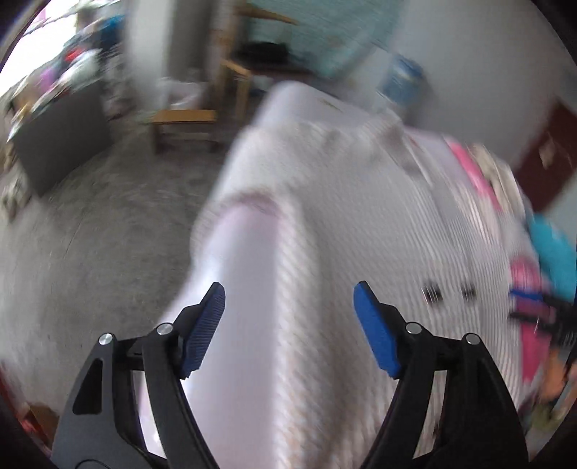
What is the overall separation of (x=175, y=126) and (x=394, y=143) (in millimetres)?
989

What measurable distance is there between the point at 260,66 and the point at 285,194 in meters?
1.00

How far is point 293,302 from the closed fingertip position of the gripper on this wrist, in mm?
51

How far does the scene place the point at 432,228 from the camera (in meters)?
0.28

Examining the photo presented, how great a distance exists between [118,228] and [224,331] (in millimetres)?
774

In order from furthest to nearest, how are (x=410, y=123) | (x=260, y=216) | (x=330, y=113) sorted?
(x=410, y=123) > (x=330, y=113) > (x=260, y=216)

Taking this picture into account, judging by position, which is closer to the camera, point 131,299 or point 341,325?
point 341,325

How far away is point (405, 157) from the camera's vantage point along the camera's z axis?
38.7cm

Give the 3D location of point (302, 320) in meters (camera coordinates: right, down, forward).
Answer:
(0.010, 0.071, 0.163)

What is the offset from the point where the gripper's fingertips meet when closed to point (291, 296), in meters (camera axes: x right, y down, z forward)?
(0.001, 0.020, 0.049)

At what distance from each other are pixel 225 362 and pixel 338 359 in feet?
0.29

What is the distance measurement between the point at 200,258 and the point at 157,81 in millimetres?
1457

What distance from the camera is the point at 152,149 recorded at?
0.92 meters

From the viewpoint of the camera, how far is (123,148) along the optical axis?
876 millimetres

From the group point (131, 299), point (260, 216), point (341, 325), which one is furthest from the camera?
point (131, 299)

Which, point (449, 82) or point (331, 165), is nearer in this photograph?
point (331, 165)

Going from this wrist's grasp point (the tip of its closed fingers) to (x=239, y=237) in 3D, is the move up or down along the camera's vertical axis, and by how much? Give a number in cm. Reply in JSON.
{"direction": "up", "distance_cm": 2.8}

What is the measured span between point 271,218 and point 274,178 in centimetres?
6.1

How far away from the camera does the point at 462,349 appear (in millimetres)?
55

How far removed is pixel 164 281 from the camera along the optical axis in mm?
608

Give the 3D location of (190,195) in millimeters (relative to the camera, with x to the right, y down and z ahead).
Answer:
(-400, -140, 821)

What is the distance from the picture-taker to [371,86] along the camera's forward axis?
1.46 metres

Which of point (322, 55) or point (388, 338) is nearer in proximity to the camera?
point (388, 338)

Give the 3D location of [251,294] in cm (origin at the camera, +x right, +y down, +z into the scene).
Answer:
(-3.2, 5.4, 17.8)

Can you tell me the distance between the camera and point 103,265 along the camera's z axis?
0.56 metres

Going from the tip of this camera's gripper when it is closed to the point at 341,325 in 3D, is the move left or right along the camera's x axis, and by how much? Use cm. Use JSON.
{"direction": "right", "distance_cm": 4.4}

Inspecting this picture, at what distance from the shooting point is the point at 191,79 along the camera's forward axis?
115.0 centimetres
